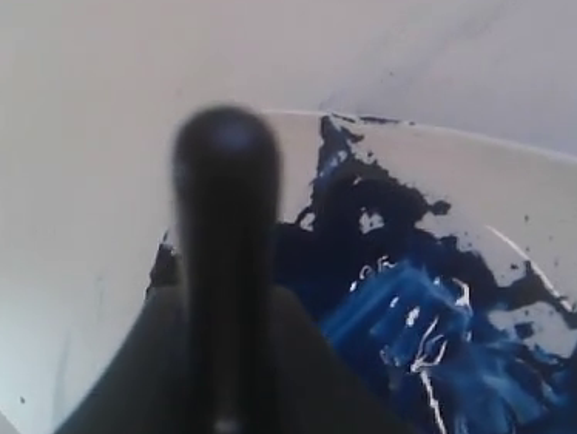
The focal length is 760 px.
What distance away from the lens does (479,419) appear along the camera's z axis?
0.849 feet

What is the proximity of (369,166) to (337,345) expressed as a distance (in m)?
0.070

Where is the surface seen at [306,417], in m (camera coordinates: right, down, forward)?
(0.002, 0.021, 0.083)

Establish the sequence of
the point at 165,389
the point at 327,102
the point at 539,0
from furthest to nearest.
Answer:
the point at 327,102, the point at 539,0, the point at 165,389

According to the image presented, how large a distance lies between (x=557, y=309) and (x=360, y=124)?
0.308ft

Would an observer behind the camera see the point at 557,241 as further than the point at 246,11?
No

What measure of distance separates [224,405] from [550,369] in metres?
0.164

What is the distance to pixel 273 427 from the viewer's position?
0.097m

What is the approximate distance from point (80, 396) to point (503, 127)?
273mm

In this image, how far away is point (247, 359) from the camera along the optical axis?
0.347 feet

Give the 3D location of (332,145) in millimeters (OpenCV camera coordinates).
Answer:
(18, -29, 308)

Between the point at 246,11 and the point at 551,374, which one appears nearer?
the point at 551,374

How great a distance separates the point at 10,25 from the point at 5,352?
0.264m

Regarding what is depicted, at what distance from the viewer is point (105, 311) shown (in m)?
0.419

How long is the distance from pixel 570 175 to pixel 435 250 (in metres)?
0.053

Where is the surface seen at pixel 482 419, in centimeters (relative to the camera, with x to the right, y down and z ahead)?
(6.0, 6.3, 25.8)

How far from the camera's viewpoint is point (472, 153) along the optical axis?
26.9 cm

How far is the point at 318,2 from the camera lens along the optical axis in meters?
0.346

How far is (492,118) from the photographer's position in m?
0.275

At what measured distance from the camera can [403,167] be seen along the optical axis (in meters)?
0.288

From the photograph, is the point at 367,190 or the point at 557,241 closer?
the point at 557,241

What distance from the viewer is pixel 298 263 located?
1.054 ft

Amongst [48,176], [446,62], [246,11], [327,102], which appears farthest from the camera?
[48,176]
